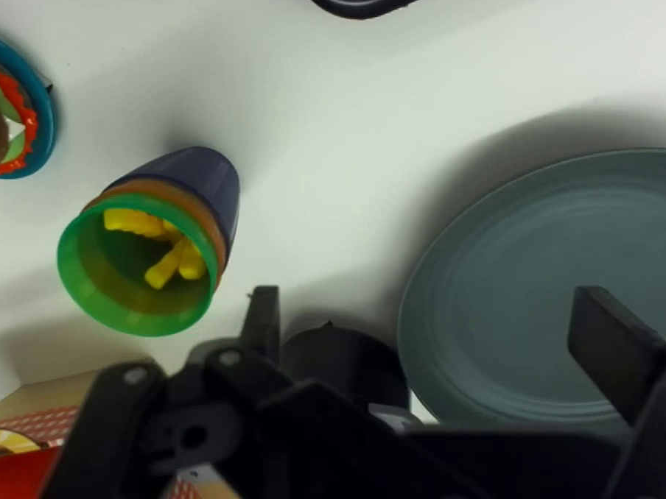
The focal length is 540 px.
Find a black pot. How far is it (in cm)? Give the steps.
Pixel: (337, 360)
Opposite edges: (290, 337), (409, 392)
Apparent size = √((409 − 290)² + (392 − 337)²) = 131 px
Physical size ≈ 9.3 cm
Depth = focal length × physical size ÷ apparent size = 540 × 9.3 ÷ 131 = 38.3 cm
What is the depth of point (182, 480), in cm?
41.4
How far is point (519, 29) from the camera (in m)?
0.293
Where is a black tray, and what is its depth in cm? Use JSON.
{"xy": [359, 2], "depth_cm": 27.0}
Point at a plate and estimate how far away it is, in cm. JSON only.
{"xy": [582, 264], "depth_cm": 35.4}
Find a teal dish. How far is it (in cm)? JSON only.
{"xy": [43, 110], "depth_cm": 33.7}
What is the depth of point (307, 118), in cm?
33.1
